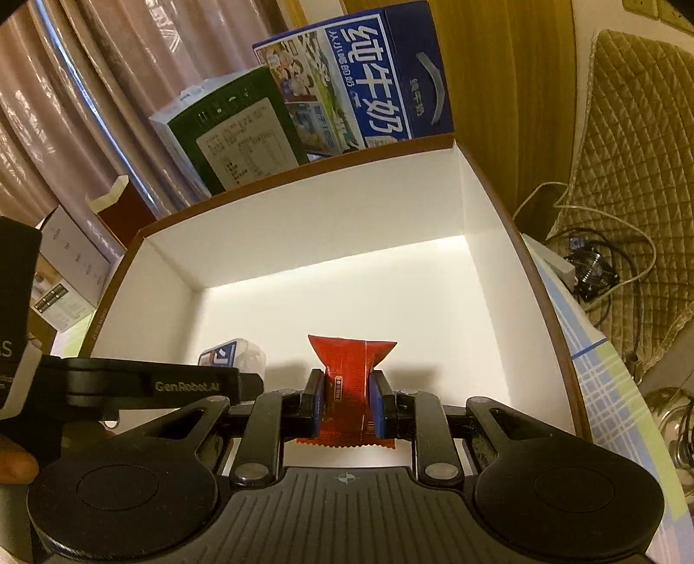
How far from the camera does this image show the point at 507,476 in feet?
0.17

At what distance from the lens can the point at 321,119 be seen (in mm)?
434

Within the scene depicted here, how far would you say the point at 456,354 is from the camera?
9.72 inches

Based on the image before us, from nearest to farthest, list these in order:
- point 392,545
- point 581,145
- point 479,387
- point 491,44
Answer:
point 392,545
point 479,387
point 491,44
point 581,145

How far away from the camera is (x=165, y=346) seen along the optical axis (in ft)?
1.05

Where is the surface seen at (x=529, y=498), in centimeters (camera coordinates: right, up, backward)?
(3.3, -3.6, -4.4)

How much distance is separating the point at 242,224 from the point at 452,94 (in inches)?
17.22

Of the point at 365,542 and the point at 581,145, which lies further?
the point at 581,145

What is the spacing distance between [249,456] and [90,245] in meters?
0.66

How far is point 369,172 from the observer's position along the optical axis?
261 mm

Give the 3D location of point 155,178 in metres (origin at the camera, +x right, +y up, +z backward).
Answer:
(-0.803, 0.513, -1.127)

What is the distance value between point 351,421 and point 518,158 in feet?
2.33

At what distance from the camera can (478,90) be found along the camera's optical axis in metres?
0.47

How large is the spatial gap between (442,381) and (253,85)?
1.117 ft

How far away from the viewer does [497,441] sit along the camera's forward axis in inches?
2.52

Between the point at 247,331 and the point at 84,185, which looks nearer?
the point at 247,331

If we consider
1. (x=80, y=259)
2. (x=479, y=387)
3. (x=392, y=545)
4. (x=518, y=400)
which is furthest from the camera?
(x=80, y=259)

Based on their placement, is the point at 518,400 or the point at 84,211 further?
the point at 84,211

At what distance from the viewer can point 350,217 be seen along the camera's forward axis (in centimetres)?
29.9

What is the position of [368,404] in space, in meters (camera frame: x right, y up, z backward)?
(0.009, -0.040, -0.121)

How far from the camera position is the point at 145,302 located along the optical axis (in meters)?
0.30

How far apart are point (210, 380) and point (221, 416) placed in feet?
0.20

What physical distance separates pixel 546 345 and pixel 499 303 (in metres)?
0.09
